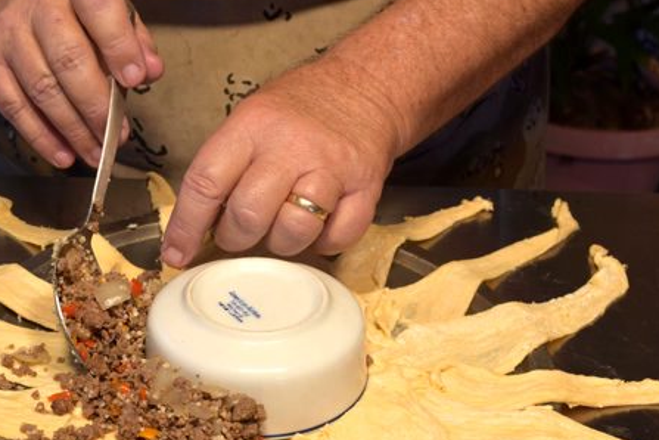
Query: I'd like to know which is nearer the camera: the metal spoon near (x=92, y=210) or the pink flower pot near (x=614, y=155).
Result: the metal spoon
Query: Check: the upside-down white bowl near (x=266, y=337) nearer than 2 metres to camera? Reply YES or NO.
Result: YES
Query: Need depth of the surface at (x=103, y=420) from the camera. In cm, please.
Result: roughly 101.4 centimetres
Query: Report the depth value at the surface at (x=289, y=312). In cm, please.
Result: roughly 102.0 centimetres
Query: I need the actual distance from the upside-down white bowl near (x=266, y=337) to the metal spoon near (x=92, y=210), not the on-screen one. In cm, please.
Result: roughly 17.8 centimetres
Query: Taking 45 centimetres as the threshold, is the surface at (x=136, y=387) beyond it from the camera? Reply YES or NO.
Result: YES
